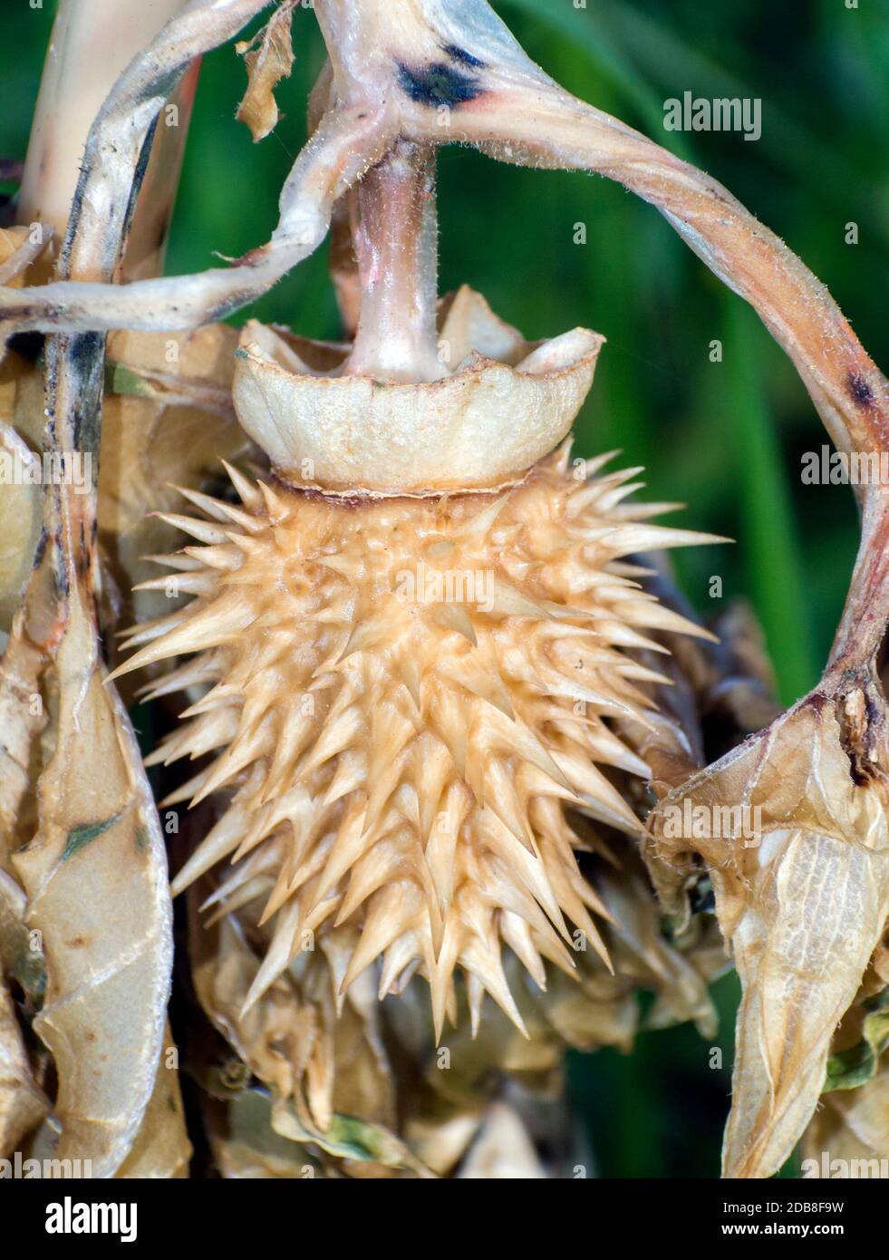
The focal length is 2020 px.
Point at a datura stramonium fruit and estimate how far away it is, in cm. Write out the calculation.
Pixel: (416, 658)
Edges: (396, 991), (466, 290)
Size in the image = √((466 - 396)² + (991 - 290)²) = 704 px
True size ≈ 4.9 cm
Distance = focal length · true size / size in the image = 2020 · 4.9 / 704 = 14.1 cm
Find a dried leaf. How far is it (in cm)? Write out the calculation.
Pixel: (99, 915)
Edges: (78, 603), (109, 1172)
Size in the image = √((109 - 78)² + (1172 - 603)²) = 570 px
True size ≈ 4.0 cm
Distance = focal length · true size / size in the image = 2020 · 4.0 / 570 = 14.2 cm
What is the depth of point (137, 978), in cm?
14.2
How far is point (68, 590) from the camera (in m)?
0.14
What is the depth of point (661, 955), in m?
0.16
